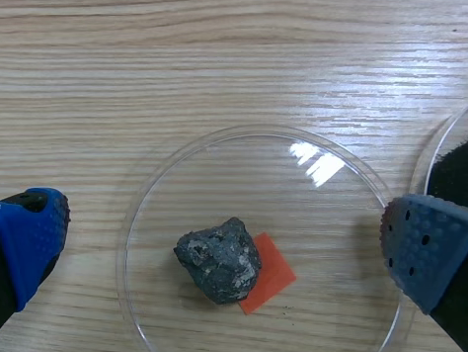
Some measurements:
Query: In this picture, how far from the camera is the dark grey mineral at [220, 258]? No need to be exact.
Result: 11 cm
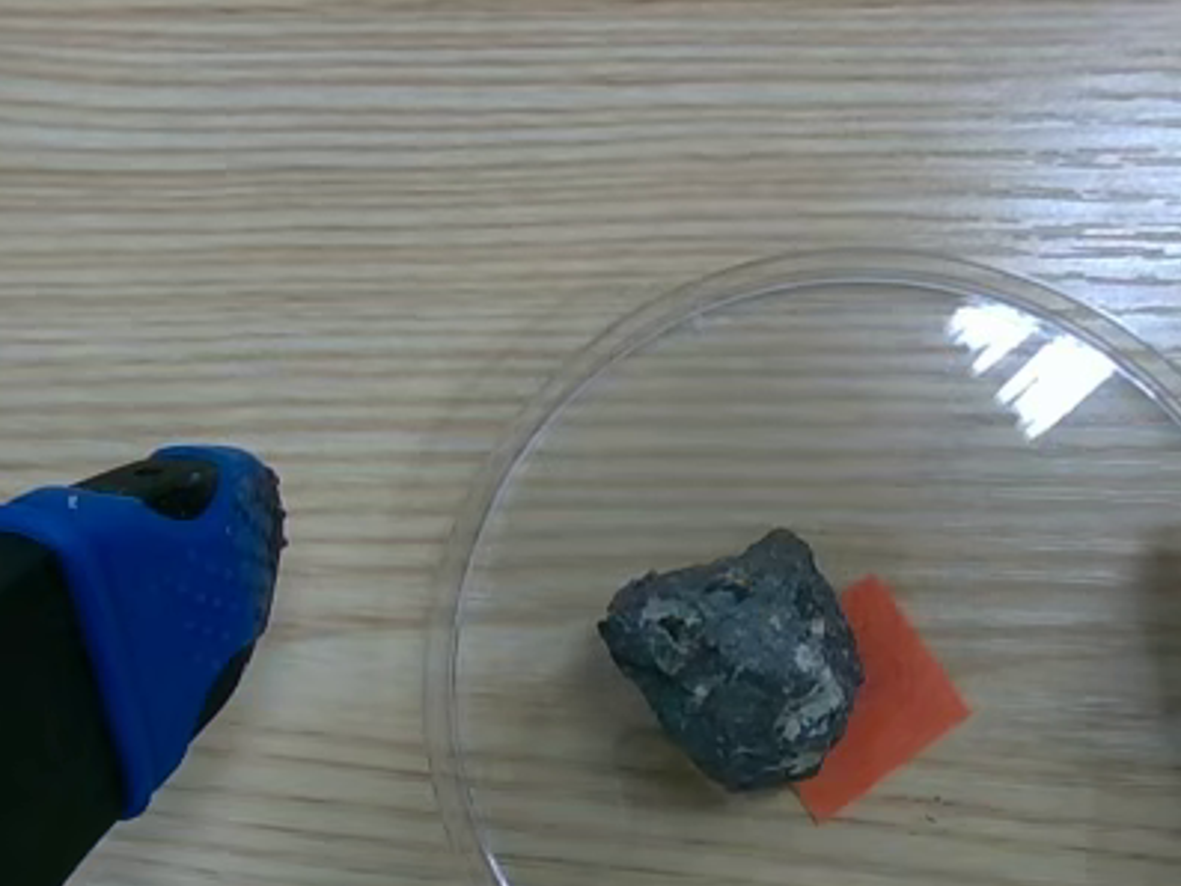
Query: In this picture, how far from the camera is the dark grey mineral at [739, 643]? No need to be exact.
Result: 11 cm
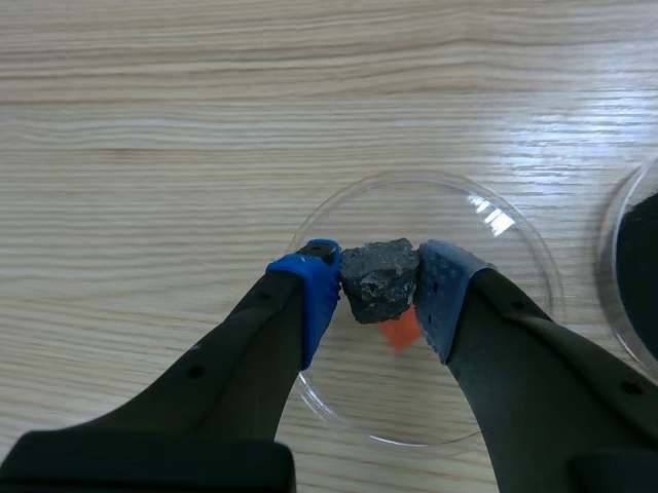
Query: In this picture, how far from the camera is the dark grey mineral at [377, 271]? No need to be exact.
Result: 13 cm
